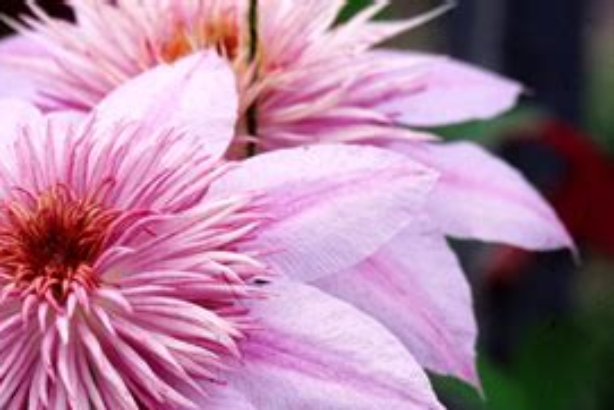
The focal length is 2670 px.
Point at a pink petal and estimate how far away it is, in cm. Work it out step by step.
Location: (329, 202)
Opposite edges: (214, 195), (427, 195)
Span in pixels = 427 - 214 = 213 px
Actual span ~ 3.8 cm
Distance from the camera = focal length * actual span / span in pixels = 2670 * 3.8 / 213 = 47.6 cm
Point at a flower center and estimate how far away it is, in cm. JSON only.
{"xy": [48, 241], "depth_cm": 48.2}
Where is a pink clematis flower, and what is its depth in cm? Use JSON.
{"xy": [96, 340], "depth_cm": 47.2}
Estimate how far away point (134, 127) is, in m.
0.49
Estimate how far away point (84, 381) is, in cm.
47.4
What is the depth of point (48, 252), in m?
0.48
